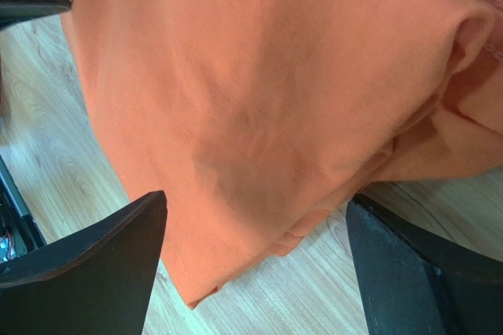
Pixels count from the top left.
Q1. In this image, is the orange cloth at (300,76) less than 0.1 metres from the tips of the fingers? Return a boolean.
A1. True

